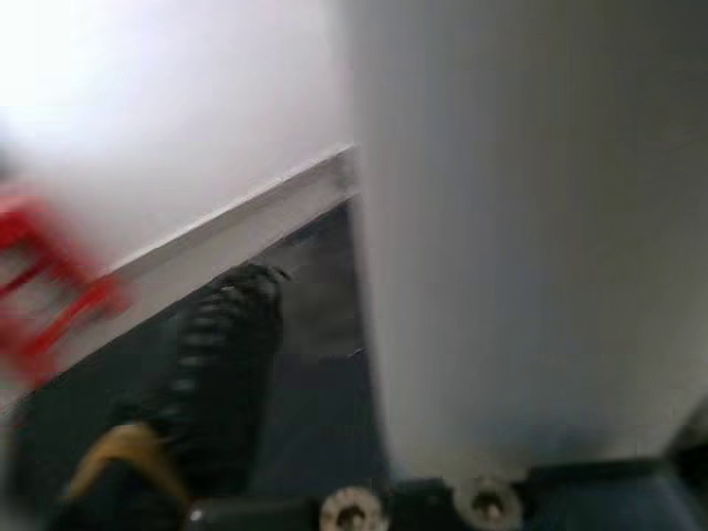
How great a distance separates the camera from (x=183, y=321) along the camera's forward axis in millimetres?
93

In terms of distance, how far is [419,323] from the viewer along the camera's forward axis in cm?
7.1

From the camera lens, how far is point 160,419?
70 mm

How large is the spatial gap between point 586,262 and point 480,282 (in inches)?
0.56

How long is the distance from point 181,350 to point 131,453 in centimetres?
2.1

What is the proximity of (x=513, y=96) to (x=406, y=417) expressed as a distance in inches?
2.38

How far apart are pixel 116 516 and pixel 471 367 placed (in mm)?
54

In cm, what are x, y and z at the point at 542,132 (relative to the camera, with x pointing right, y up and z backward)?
(2.2, 1.5, -5.3)

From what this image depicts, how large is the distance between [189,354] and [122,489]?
0.95 inches

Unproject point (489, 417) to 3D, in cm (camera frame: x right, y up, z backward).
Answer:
(2.2, -2.6, -7.3)

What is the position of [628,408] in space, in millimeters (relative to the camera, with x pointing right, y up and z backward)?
(39, -21, -64)

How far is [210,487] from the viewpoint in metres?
0.07

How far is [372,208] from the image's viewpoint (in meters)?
0.07

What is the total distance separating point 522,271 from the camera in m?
0.06

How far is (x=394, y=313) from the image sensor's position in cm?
7.4

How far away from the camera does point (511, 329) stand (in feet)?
0.21

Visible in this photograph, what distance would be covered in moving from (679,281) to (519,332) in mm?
21

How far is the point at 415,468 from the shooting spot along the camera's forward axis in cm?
9.1
